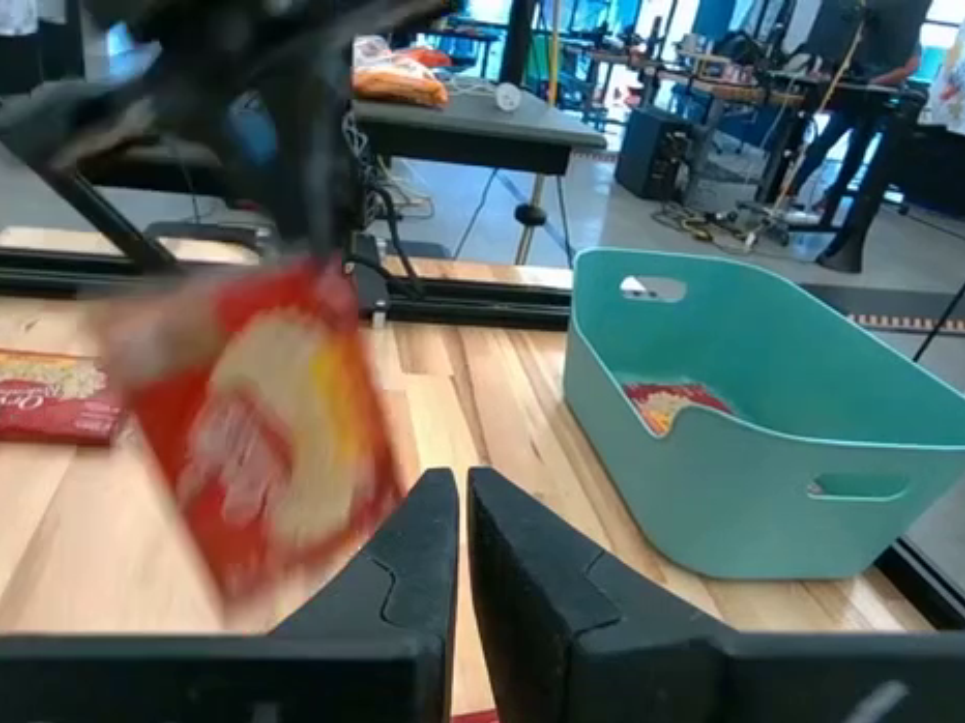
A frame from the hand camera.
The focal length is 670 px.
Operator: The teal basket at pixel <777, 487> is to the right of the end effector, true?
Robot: Yes
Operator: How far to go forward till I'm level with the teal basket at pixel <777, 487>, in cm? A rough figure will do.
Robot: 22 centimetres
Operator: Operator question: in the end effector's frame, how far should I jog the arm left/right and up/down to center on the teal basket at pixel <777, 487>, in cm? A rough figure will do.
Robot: Right by 19 centimetres and down by 13 centimetres
